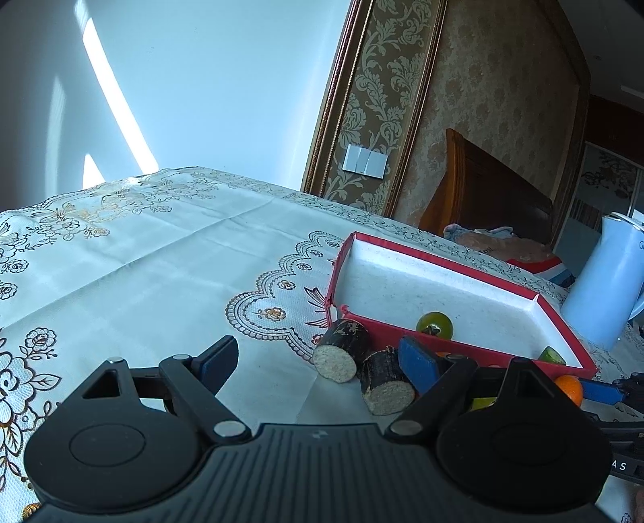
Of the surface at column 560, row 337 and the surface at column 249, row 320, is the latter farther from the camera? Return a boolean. false
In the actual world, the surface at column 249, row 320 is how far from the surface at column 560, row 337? approx. 38.6 cm
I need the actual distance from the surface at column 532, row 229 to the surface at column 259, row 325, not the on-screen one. approx. 226.8 cm
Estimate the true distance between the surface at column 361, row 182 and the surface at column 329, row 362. approx. 89.7 cm
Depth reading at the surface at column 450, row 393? approx. 7.3 cm
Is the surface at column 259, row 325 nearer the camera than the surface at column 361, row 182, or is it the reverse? the surface at column 259, row 325
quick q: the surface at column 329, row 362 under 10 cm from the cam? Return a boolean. false
